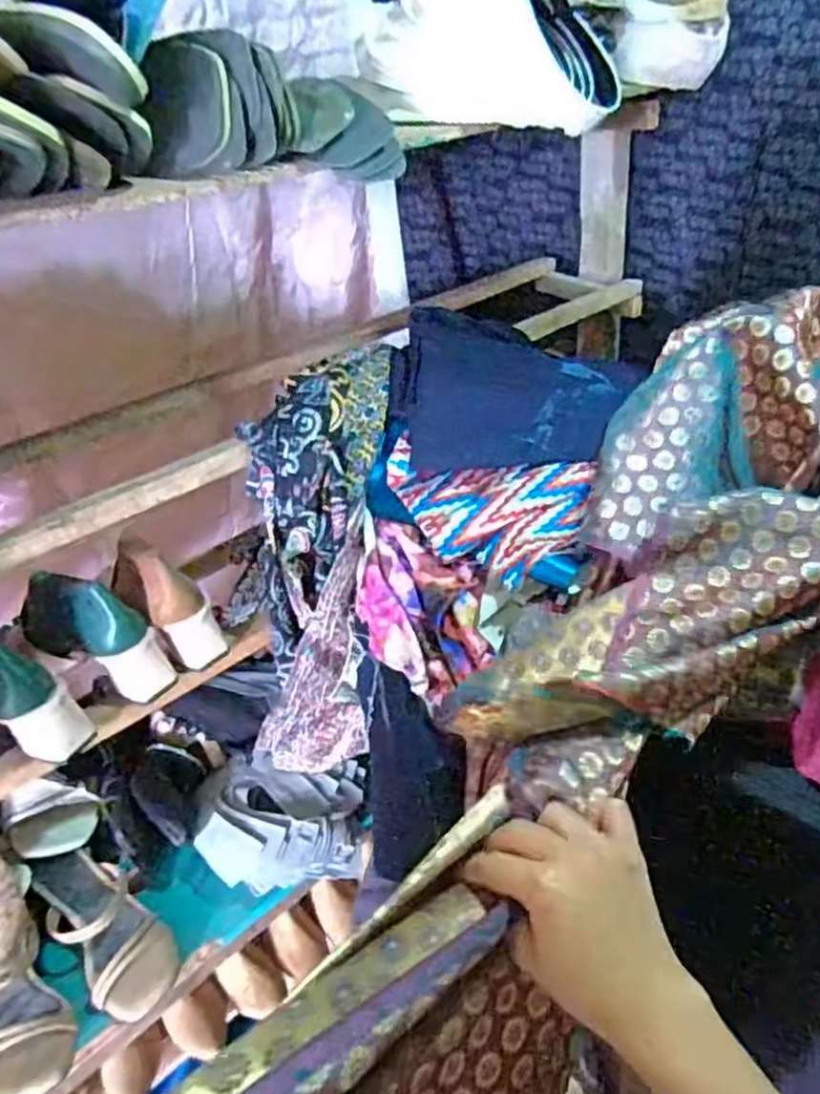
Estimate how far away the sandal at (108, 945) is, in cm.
74.7
